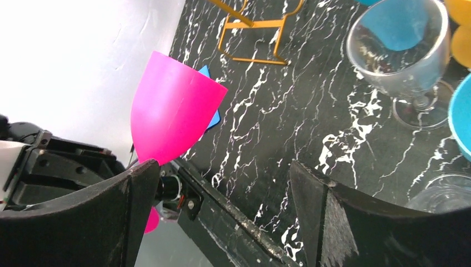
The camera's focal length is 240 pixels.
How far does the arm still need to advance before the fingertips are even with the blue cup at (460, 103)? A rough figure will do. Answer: 4 cm.
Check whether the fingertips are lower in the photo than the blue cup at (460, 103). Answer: Yes.
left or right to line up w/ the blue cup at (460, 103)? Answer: Right.
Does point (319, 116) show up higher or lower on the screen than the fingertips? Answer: Higher.
